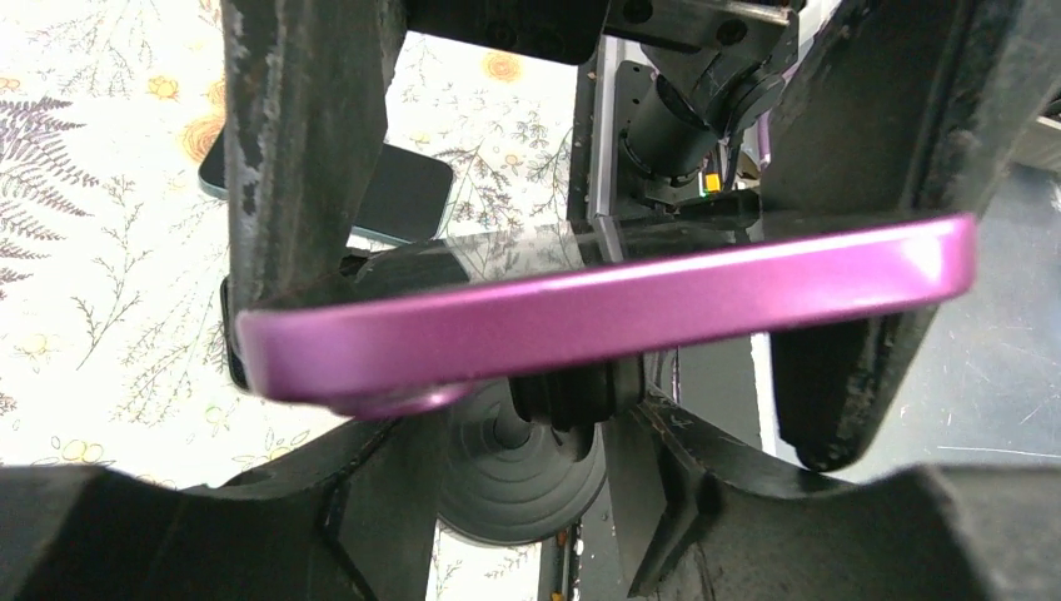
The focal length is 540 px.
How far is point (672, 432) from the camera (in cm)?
9.2
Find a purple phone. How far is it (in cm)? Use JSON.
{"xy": [458, 312], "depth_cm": 4.1}
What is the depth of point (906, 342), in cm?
6.5
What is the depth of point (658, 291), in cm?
4.3
